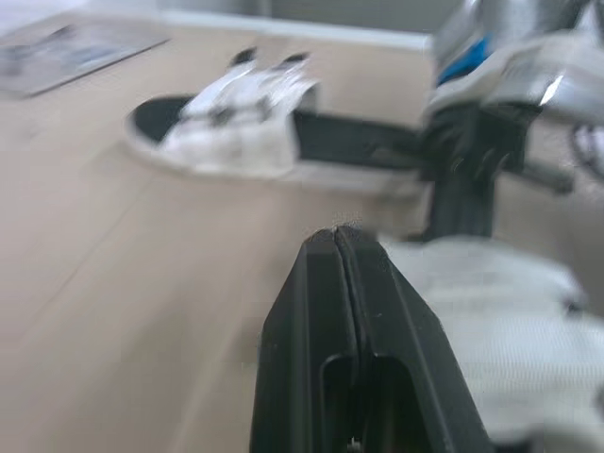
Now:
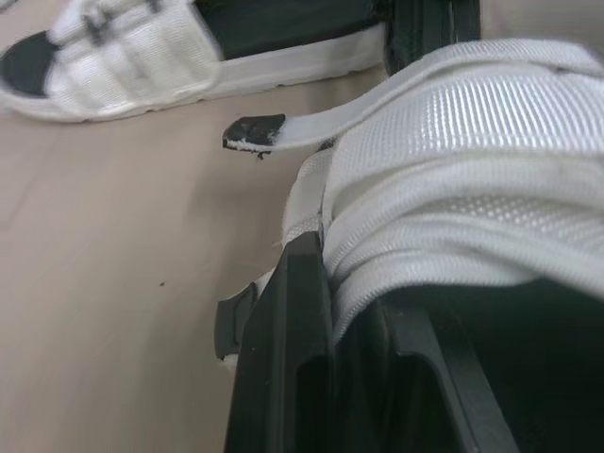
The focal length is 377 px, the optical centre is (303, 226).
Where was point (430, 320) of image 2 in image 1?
on the gripper
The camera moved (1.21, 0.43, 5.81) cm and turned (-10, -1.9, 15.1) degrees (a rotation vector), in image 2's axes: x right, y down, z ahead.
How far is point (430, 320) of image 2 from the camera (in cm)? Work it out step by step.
Match in image 1: it moves with the camera, so can't triangulate
Estimated depth ~ 6.0 cm
